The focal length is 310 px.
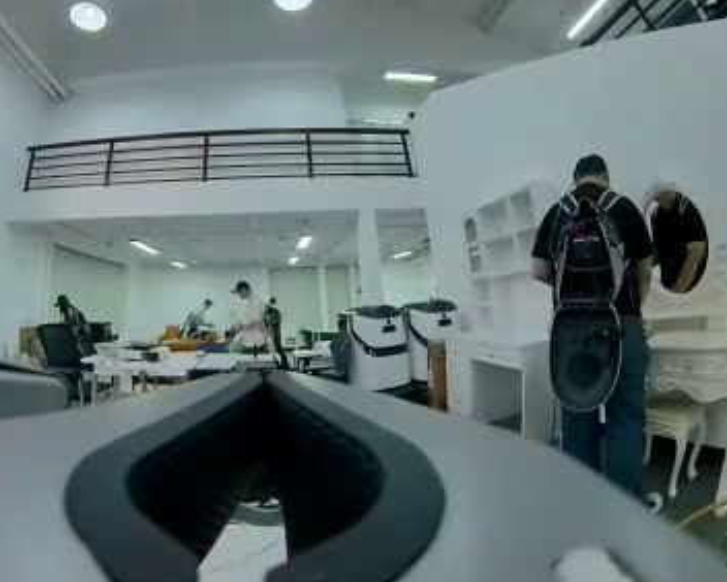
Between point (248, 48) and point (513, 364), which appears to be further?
point (248, 48)

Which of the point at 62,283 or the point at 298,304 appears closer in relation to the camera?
the point at 62,283

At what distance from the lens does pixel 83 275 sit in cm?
464.4

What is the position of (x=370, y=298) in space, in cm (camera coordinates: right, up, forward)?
(8.9, -8.8, 389.0)

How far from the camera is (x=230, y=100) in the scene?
143.28 inches

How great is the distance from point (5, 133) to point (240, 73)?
3.768 meters

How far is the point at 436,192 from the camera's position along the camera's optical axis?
363.8 cm

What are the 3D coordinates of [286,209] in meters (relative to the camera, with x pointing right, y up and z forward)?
(-0.923, 0.990, 3.640)

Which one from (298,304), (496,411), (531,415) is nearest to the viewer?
(531,415)

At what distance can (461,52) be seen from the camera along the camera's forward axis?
433.5 centimetres

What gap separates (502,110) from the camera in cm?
243.3

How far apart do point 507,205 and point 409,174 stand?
1984 mm

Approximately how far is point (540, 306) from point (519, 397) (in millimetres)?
789

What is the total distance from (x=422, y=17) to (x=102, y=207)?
19.390 feet

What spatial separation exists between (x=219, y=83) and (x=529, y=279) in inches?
182.55

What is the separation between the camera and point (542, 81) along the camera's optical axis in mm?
1989

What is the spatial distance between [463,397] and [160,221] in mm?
4047

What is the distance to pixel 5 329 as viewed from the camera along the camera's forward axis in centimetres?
262.1

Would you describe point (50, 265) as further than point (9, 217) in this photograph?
Yes

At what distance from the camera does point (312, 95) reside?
3.990 m

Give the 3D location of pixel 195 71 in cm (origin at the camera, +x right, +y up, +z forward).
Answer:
(-234.5, 323.6, 336.5)

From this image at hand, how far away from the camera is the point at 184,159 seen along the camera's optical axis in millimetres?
3386

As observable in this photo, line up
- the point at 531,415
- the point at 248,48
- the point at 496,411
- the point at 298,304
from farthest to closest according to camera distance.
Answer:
the point at 298,304 → the point at 248,48 → the point at 496,411 → the point at 531,415
